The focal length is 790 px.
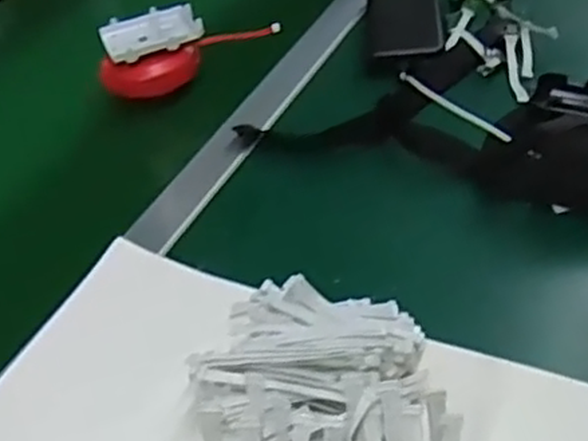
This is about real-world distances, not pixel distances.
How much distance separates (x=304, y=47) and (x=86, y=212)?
0.274m

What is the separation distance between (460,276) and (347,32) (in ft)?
0.938

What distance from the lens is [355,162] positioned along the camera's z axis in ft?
2.133

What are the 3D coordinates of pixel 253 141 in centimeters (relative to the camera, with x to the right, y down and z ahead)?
(-3.4, -6.8, 68.3)

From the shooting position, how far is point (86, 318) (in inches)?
20.67

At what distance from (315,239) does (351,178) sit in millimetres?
58

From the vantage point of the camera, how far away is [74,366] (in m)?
0.498

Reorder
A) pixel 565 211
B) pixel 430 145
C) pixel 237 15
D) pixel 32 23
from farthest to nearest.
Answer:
1. pixel 237 15
2. pixel 32 23
3. pixel 430 145
4. pixel 565 211

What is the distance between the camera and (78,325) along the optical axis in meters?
0.522

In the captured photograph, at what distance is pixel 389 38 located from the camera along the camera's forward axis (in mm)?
752

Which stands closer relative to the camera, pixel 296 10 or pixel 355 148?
pixel 355 148

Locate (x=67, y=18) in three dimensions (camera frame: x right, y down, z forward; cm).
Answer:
(-32.2, -28.9, 113.7)

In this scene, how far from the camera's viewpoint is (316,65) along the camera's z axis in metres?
0.744

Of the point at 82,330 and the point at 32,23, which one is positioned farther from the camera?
the point at 32,23

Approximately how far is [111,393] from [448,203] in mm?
294

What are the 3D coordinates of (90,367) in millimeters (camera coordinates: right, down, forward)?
(-125, 90, 495)

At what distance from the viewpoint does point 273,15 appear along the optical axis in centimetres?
162.6

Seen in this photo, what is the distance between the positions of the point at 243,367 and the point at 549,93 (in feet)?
1.225

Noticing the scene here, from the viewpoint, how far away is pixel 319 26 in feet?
2.673

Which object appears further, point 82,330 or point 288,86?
point 288,86

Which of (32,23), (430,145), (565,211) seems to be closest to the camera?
(565,211)

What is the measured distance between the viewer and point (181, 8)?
2.549 ft

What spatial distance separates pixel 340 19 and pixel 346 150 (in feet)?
0.706
